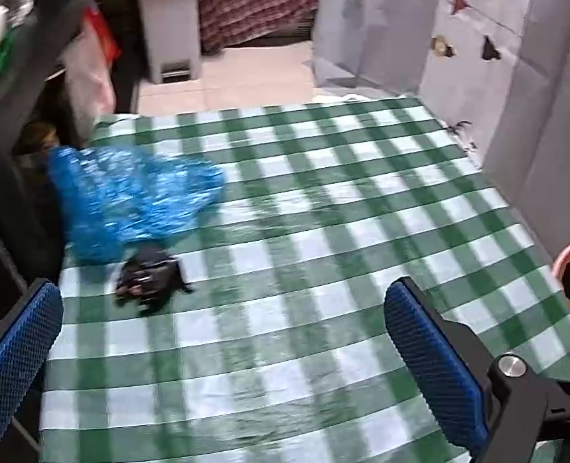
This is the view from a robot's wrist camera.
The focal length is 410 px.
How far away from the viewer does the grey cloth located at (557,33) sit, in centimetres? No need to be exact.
53 centimetres
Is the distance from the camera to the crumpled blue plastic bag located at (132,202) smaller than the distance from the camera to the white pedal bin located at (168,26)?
yes
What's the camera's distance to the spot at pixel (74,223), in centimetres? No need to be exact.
30 centimetres
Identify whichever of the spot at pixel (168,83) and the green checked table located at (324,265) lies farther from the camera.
the spot at pixel (168,83)
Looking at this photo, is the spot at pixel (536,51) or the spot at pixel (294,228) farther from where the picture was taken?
the spot at pixel (536,51)
